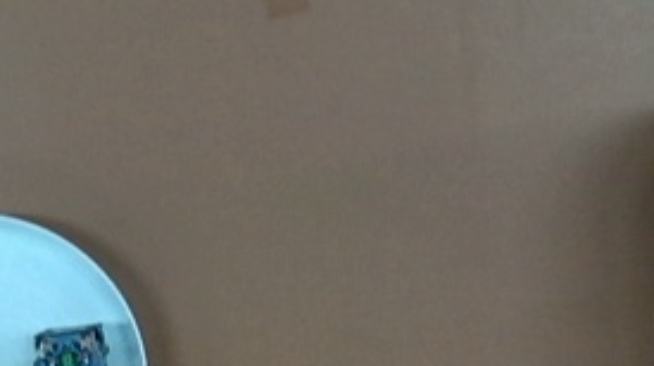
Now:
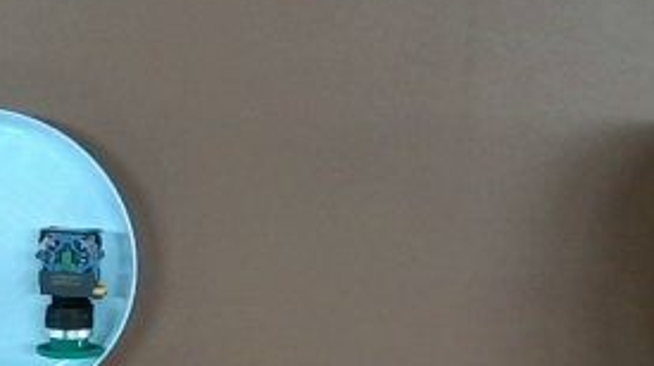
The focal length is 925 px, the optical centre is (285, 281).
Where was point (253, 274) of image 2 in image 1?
[273, 343]
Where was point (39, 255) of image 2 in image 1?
[37, 363]
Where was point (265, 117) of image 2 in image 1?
[257, 172]
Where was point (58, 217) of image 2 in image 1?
[52, 318]
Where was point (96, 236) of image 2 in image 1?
[96, 332]
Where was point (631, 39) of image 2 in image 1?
[641, 17]
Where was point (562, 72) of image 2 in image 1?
[572, 67]
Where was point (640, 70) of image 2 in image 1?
out of view
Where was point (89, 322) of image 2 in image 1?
out of view
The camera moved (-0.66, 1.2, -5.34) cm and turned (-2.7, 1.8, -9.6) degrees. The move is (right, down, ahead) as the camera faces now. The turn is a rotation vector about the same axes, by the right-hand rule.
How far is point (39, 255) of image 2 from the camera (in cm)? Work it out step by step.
Same point in image 1: (37, 363)
Lens distortion: small
Without the rotation = (37, 363) rotated by (2.7, -1.8, 9.6) degrees = (0, 275)
Shift in x = 0 - 39 = -39 px
Pixels from centre = 0 - 285 = -285 px
Depth = (focal length * move right - pixels from centre * move ahead) / shift = (925 * (-0.66) - (-285) * (-5.34)) / (-39) = (-610.5 - 1521.9) / (-39) = -2132.4 / (-39) = 54.7 cm
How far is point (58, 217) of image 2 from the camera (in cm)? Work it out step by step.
Same point in image 1: (52, 318)
Lens distortion: small
Without the rotation = (52, 318) rotated by (2.7, -1.8, 9.6) degrees = (22, 233)
Shift in x = 22 - 58 = -36 px
Pixels from centre = 22 - 285 = -263 px
Depth = (focal length * move right - pixels from centre * move ahead) / shift = (925 * (-0.66) - (-263) * (-5.34)) / (-36) = (-610.5 - 1404.42) / (-36) = -2014.92 / (-36) = 56.0 cm
